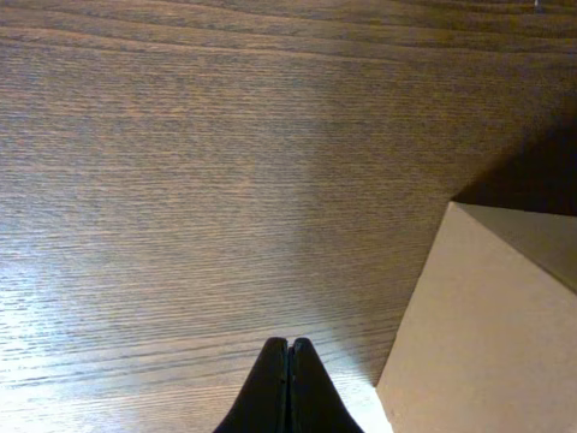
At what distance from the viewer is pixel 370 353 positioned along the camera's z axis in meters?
0.233

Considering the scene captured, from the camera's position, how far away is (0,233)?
0.167 metres

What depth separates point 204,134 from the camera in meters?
0.161

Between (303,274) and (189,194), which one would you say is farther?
(303,274)

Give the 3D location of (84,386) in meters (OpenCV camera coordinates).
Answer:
(-0.110, 0.092, 0.211)

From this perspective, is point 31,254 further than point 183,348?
No

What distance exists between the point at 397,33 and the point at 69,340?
0.209 meters

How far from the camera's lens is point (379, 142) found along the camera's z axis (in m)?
0.174

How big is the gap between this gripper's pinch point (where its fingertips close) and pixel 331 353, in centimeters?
14.2

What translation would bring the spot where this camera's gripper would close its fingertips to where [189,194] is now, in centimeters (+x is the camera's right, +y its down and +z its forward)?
(-4.4, -4.4, 7.6)

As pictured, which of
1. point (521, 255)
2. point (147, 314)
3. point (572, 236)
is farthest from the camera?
point (147, 314)

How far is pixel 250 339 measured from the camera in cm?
21.4

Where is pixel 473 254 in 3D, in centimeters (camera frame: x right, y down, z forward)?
(8.2, 1.7, 17.2)

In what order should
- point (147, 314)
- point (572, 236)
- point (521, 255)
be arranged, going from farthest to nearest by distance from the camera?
point (147, 314) → point (572, 236) → point (521, 255)

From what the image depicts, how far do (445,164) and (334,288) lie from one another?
8.3 centimetres

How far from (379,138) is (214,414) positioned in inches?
7.35

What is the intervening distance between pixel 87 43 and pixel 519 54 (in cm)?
17.5

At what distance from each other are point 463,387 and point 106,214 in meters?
0.173

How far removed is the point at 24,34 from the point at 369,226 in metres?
0.160

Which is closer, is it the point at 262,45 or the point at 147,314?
the point at 262,45

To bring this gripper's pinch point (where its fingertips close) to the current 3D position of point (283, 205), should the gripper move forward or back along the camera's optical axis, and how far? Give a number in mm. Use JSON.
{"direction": "forward", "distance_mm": 86}

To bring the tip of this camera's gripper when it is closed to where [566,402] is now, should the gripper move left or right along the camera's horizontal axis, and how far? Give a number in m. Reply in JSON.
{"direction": "right", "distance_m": 0.089}

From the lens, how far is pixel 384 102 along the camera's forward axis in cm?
16.7

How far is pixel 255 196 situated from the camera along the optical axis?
0.581 ft

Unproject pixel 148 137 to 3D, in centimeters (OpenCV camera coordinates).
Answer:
(-5.7, -3.2, 15.9)

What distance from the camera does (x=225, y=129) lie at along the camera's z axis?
0.531 ft

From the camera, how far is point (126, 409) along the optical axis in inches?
8.78
